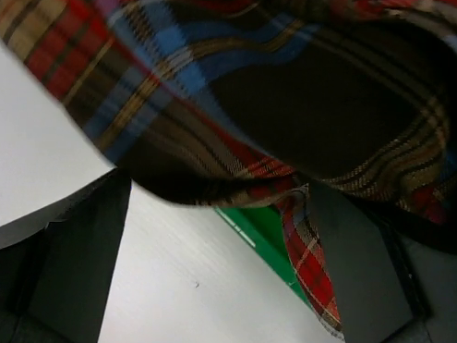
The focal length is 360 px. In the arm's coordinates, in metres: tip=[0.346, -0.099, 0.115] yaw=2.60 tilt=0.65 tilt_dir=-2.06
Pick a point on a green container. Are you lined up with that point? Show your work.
Green container: at (258, 226)
Spot straight below the gripper: (225, 123)
Gap right in the image ≈ 0.021 m
Gap up in the image ≈ -0.053 m
Image right, in the arm's axes = (cos(yaw), sin(yaw)) = (cos(2.60), sin(2.60)) = (-0.857, 0.516)
Image up, in the arm's axes = (-sin(yaw), cos(yaw)) = (-0.516, -0.857)
Move = gap right × image right + gap up × image up = 0.021 × (-0.857, 0.516) + (-0.053) × (-0.516, -0.857) = (0.009, 0.056) m
New position = tip + move = (0.346, -0.099) + (0.009, 0.056) = (0.355, -0.043) m
Distance to move = √(0.009² + 0.056²) = 0.057 m
Lined up (within 0.02 m)? 0.057 ≥ 0.02, so no
